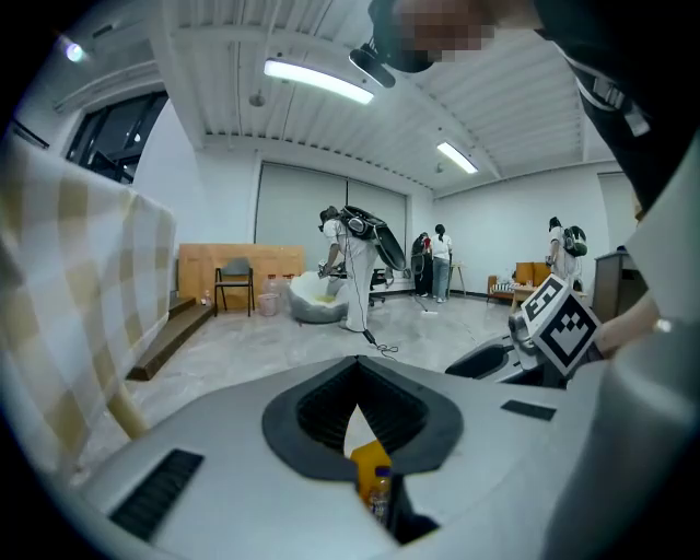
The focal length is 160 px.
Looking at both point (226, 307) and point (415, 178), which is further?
point (415, 178)

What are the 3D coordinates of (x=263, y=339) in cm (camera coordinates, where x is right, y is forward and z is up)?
(-78.7, 129.6, -58.5)

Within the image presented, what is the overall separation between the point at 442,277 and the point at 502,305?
1285mm

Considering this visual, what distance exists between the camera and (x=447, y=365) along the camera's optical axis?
0.940 meters

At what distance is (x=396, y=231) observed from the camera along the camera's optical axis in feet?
12.925

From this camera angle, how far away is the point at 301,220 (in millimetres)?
2897

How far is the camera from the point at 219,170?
2004 mm

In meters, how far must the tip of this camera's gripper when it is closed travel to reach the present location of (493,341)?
0.214

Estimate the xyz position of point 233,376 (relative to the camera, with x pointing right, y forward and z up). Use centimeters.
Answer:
(-69.8, 75.3, -60.9)

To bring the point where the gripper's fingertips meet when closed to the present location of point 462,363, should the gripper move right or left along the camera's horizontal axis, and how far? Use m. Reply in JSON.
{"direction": "right", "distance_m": 0.155}

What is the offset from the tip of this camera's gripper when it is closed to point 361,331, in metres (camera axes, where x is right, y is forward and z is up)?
(0.081, 1.467, -0.527)

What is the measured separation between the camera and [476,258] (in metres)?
3.410

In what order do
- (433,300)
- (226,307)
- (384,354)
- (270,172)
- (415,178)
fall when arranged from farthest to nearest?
(415,178) > (433,300) > (270,172) > (226,307) > (384,354)

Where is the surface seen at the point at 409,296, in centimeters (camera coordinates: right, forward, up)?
(128.9, 359.7, -53.4)

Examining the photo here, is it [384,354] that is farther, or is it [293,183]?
[293,183]

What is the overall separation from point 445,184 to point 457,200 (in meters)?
0.542

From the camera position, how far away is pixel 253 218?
7.853ft

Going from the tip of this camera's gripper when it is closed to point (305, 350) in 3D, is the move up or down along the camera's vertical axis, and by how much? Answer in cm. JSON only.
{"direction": "down", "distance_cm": 54.2}

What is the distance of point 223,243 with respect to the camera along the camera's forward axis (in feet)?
7.149

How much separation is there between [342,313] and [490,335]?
1.605 metres

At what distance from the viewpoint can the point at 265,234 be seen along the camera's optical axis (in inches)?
103.17

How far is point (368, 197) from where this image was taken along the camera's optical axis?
138.29 inches

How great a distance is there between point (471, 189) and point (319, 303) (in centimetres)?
441.4

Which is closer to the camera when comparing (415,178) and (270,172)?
(270,172)

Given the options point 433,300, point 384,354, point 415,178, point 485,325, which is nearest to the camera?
point 384,354

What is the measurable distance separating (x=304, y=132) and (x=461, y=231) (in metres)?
4.070

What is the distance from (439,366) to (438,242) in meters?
2.671
